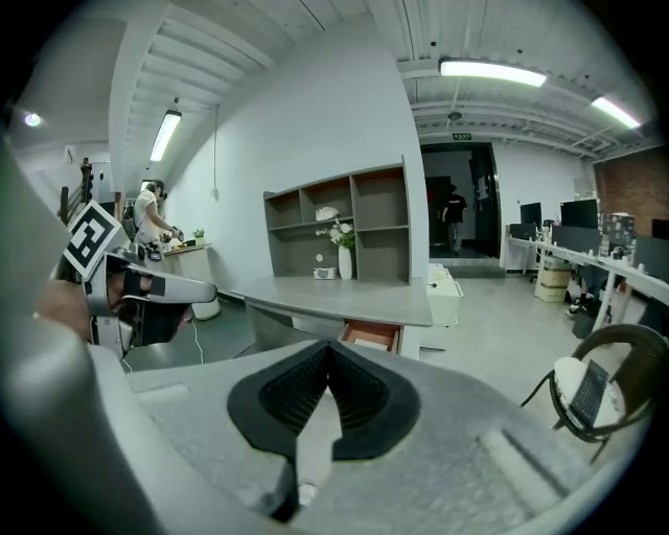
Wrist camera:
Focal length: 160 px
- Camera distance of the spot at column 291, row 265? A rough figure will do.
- 45 in
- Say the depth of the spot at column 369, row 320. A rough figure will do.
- 19 in
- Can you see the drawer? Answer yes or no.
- yes
